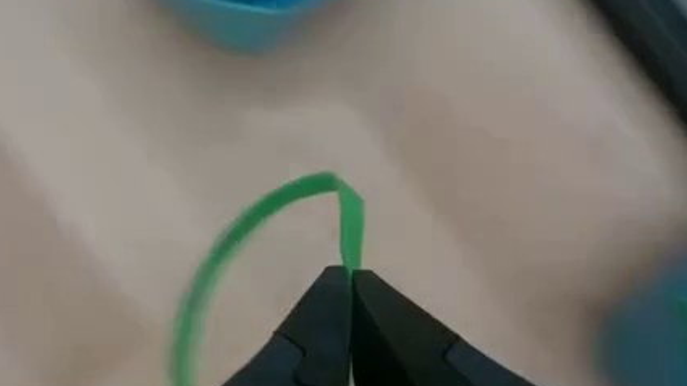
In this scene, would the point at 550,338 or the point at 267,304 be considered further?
the point at 550,338

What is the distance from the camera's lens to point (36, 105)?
22.8 centimetres

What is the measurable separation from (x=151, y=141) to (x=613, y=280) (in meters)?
0.250

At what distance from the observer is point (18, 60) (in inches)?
9.02

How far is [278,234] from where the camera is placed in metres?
0.247

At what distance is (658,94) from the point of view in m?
0.322

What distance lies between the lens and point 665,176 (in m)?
0.313

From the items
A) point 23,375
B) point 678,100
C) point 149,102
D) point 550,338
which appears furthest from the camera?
point 678,100

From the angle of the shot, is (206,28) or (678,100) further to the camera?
(678,100)

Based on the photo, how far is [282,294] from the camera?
24.2 centimetres

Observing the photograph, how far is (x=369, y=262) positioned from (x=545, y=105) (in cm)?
13.7

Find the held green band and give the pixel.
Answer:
(230, 254)

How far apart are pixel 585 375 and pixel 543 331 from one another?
0.031m

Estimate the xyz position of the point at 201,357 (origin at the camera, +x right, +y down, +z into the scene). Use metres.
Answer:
(-0.063, 0.073, 0.227)

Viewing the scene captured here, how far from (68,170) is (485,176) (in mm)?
205

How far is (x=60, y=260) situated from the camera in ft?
0.718

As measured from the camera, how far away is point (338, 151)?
0.263 meters

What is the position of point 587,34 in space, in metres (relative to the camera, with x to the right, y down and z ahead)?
(0.142, -0.093, 0.317)
